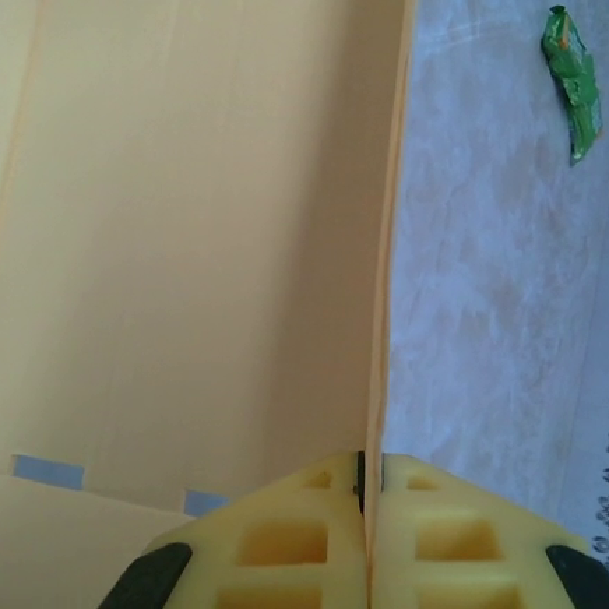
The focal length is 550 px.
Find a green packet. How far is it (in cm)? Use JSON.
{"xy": [570, 63], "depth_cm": 43.9}
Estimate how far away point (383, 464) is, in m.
0.086
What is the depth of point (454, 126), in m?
0.325
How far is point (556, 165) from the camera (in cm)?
46.9
